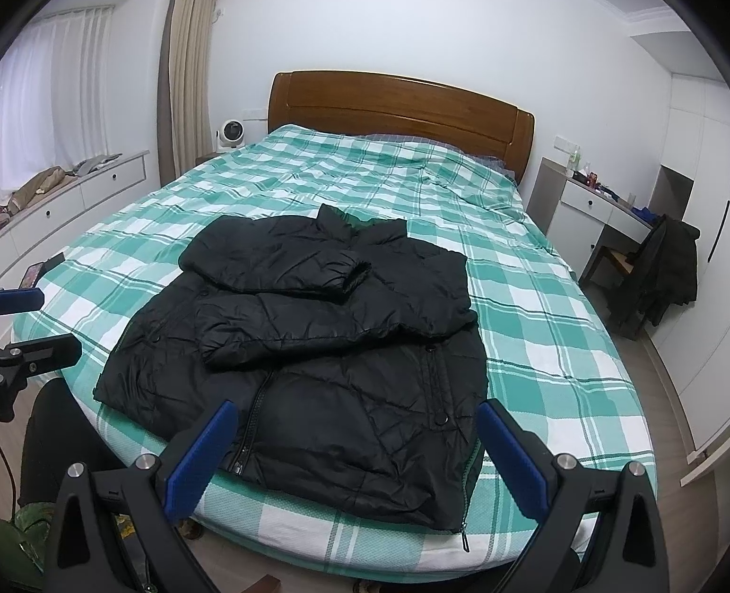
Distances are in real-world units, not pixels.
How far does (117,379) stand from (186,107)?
2506 mm

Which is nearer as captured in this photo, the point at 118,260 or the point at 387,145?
the point at 118,260

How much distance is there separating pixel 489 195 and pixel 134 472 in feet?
5.152

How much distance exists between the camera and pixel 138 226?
0.663m

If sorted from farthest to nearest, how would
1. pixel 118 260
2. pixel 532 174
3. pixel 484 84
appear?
pixel 532 174 > pixel 484 84 > pixel 118 260

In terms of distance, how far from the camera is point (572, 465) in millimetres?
62

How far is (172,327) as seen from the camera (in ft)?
1.227

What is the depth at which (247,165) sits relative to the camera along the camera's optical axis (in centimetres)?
127.2

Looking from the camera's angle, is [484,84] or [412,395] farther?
[484,84]

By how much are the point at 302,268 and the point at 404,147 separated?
1.412m

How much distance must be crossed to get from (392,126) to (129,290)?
1.835m

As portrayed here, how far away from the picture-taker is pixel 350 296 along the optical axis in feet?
1.419

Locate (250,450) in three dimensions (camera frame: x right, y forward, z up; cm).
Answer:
(-12.1, 26.6, -16.3)

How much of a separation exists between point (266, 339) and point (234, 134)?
2319 mm

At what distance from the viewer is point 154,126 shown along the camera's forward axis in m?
1.658

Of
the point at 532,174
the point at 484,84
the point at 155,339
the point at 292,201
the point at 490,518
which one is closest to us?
the point at 490,518

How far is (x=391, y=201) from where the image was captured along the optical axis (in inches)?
41.13

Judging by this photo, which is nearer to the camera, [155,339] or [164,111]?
[155,339]

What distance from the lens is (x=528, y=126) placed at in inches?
61.80

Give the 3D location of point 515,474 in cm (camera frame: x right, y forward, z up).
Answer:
(5.1, 7.5, -5.8)

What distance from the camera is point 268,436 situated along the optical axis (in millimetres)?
272

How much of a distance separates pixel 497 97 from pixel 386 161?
3.484ft

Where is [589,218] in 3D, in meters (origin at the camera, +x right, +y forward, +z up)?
(1.495, 1.478, 0.546)
